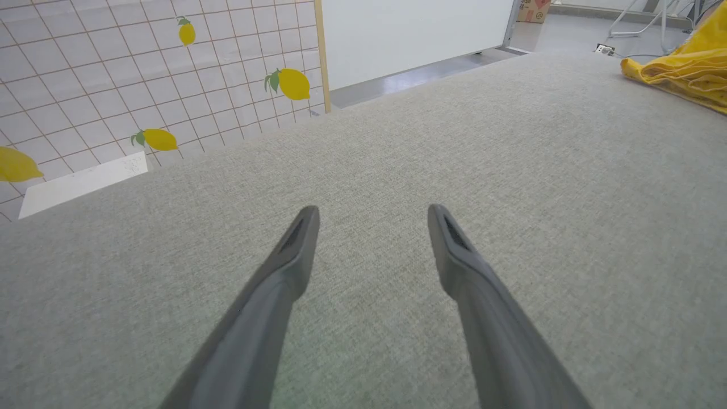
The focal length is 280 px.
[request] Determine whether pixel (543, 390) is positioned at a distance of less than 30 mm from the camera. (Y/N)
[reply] N.
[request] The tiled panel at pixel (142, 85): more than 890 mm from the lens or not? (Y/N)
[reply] N.
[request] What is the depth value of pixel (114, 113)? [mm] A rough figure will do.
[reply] Roughly 535 mm.
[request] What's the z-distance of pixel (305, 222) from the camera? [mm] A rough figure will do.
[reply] Roughly 95 mm.
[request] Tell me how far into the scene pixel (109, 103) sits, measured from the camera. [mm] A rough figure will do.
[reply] Roughly 521 mm.
